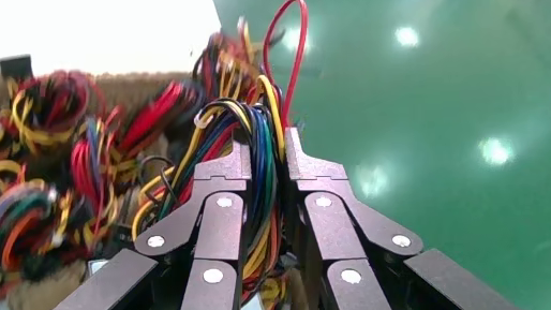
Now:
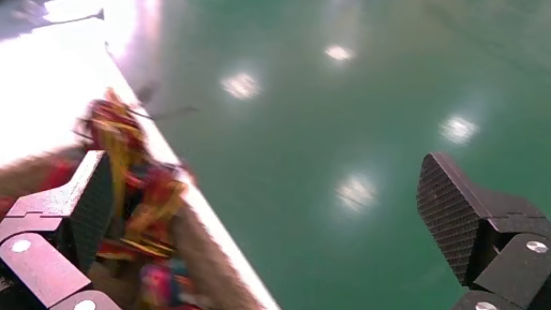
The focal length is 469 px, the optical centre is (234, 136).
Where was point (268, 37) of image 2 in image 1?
[347, 0]
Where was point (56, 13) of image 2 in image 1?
out of view
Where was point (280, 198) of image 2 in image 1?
hidden
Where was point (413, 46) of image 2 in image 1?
[488, 55]
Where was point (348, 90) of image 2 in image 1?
[409, 79]
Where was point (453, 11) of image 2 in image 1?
[542, 31]
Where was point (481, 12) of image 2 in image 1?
out of view
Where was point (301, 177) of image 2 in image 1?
[337, 150]
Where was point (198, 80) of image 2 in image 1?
[266, 23]
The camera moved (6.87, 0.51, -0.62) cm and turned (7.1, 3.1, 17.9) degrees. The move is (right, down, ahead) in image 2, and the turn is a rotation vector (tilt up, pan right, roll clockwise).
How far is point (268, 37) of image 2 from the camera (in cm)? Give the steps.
In image 1: (347, 0)
Lens distortion: small
With the camera's turn undone = (347, 0) rotated by (-7.1, -3.1, -17.9) degrees = (281, 38)
Parallax in x = 281 - 268 = 13 px
Pixels from centre = 281 - 234 = 47 px
Depth = (focal length × move right - pixels from centre × move ahead) / parallax = (469 × 6.87 - 47 × (-0.62)) / 13 = (3222.03 - (-29.14)) / 13 = 3251.17 / 13 = 250.1 cm
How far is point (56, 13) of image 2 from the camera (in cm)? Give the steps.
In image 1: out of view, so can't triangulate
Depth ≈ 162.9 cm
